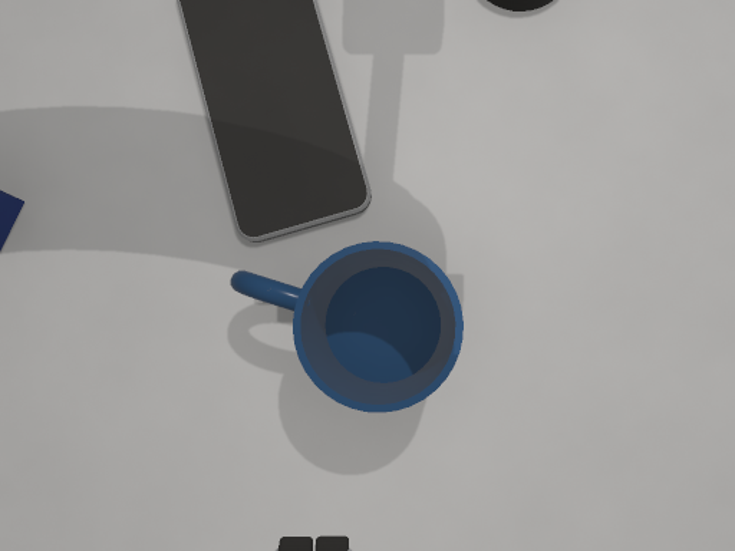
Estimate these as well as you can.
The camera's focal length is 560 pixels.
Input: Under 0.1 meters from the camera, the phone at <276, 114>? (yes/no)
Output: no
Input: Which of these is closer to the viewer: the surface at <363, 401> or the mug at <371, 325>? Answer in a sentence.
Output: The surface at <363, 401> is closer to the camera.
Input: the depth at the surface at <442, 39>? Give it in m. No need to be exact. Tell me briefly.
Output: Estimated at 0.30 meters.
